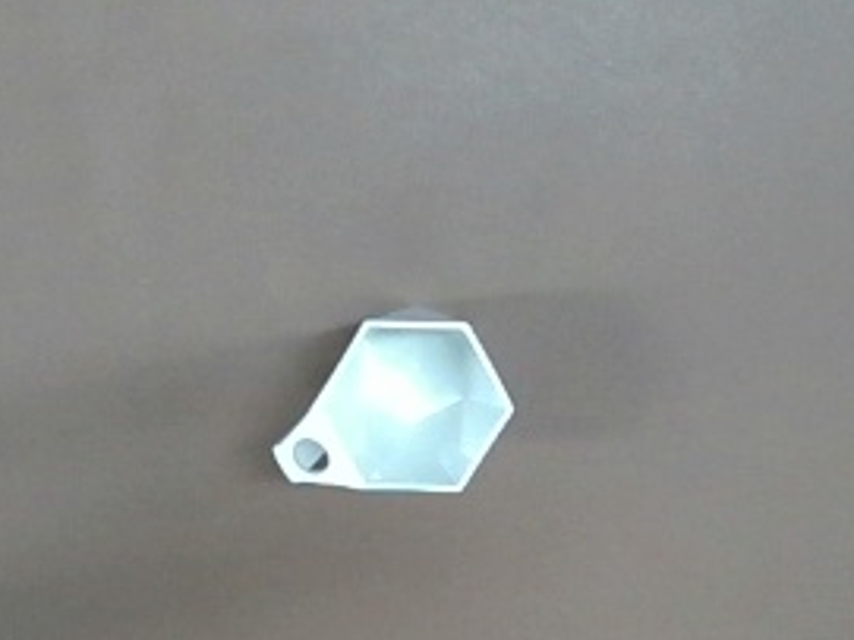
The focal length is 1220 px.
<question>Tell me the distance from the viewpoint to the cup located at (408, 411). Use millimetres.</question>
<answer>584</answer>
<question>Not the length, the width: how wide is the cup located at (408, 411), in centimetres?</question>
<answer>9.4</answer>
